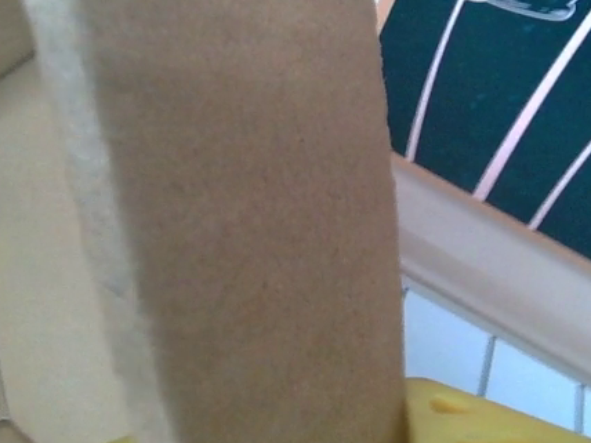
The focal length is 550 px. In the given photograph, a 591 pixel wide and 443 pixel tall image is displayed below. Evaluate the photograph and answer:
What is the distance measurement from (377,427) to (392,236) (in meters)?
0.03

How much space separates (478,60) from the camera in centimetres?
40.7

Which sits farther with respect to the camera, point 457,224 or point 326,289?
point 457,224

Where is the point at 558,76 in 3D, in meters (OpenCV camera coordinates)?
(0.195, -0.108, 0.389)

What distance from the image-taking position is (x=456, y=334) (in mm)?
524

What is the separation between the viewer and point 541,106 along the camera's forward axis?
408 mm

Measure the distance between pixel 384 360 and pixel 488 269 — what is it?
48.9cm

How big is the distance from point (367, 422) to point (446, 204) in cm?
45.4

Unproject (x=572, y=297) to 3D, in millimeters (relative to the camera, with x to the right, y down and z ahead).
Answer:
(265, 73, 506)

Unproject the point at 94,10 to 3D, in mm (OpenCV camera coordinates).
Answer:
(-17, -18, 46)

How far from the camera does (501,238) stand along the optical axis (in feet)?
1.64

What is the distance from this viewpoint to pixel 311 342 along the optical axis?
2.52 inches

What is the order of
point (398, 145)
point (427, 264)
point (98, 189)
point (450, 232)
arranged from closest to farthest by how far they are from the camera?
point (98, 189), point (398, 145), point (450, 232), point (427, 264)

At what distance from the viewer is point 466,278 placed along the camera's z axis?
0.55 m

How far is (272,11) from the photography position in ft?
0.20

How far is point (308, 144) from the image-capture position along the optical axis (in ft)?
0.22

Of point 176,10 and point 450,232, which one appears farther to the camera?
point 450,232

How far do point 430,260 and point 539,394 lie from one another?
6.43 inches

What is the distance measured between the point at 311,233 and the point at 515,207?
17.82 inches

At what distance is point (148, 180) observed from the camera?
49 millimetres

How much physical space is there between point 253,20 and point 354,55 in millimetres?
19

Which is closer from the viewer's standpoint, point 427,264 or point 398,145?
point 398,145

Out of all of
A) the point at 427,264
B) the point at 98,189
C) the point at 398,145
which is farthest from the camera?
the point at 427,264
